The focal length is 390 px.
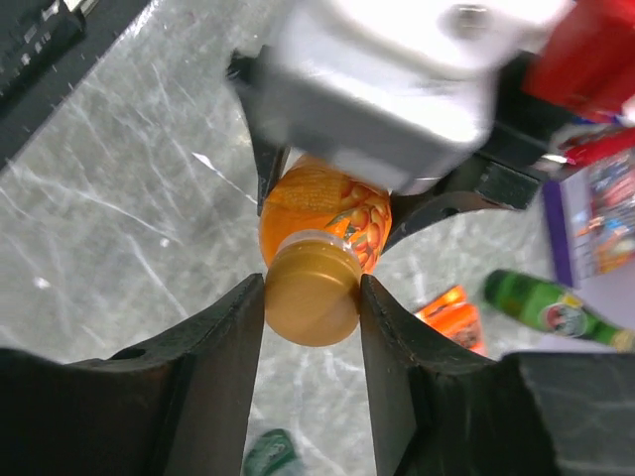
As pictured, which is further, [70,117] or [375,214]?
[70,117]

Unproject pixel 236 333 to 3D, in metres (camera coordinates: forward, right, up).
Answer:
(0.097, -0.022, -0.024)

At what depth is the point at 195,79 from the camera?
14.00 inches

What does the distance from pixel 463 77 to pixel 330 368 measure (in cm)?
45.7

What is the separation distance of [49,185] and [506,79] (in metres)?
0.370

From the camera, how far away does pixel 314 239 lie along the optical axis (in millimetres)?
158

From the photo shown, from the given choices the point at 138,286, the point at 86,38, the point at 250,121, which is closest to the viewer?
the point at 250,121

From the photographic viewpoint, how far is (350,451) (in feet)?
1.727

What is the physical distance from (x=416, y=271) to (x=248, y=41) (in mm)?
330

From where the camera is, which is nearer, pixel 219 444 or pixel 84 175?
pixel 219 444

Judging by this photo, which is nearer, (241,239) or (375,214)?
(375,214)

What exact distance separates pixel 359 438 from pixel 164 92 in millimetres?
483

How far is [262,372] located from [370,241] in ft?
1.078

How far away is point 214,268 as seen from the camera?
1.310ft

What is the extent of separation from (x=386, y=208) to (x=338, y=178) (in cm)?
2.9

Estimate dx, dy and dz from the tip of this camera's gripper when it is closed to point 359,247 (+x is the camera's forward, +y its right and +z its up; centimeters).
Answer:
(1.9, 2.0, 1.3)

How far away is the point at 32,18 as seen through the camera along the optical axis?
0.300 metres

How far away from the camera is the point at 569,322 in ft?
1.486

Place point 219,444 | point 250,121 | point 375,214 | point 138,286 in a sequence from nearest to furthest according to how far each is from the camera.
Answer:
1. point 219,444
2. point 250,121
3. point 375,214
4. point 138,286

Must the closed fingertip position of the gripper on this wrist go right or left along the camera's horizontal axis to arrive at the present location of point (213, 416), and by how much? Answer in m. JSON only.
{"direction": "left", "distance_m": 0.017}

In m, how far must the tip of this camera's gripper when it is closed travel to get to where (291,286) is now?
0.008

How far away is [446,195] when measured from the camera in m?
0.158

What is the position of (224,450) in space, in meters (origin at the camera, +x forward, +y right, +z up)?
(0.087, -0.023, -0.048)

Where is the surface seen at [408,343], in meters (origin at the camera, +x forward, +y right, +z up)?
(0.082, 0.017, -0.023)

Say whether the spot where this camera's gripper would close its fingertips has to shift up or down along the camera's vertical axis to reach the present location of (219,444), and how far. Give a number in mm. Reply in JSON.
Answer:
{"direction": "down", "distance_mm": 27}

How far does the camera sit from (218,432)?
0.270 ft

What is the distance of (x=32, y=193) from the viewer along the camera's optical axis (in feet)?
1.062
